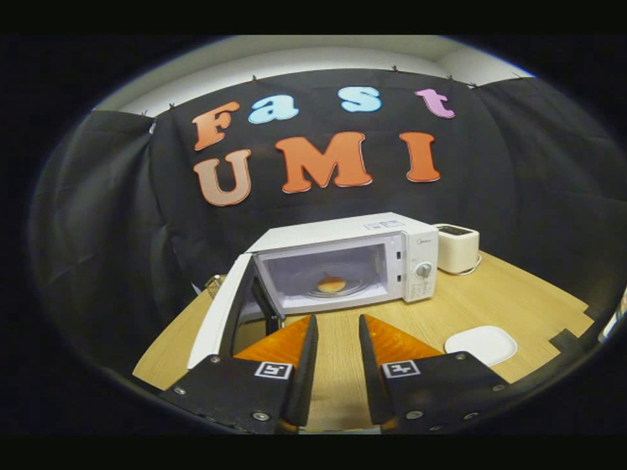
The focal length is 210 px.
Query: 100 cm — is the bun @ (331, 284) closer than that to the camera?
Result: Yep
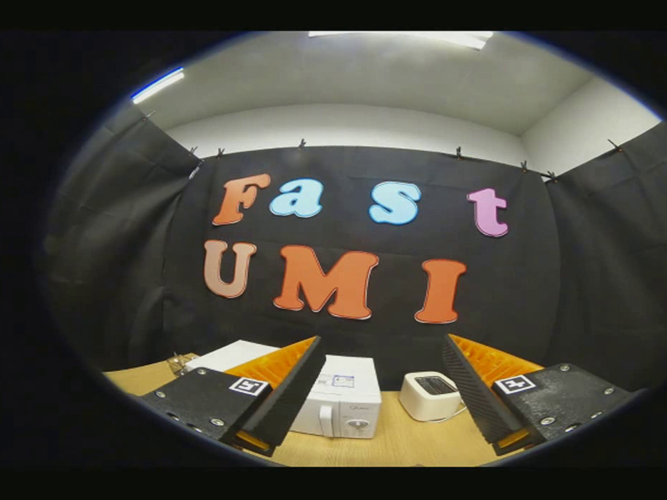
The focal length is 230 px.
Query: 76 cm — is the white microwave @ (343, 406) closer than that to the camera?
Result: Yep
